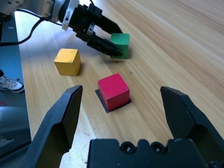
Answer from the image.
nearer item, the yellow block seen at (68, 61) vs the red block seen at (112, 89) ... red block
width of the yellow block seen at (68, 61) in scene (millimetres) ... 57
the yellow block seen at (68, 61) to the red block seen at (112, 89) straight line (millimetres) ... 109
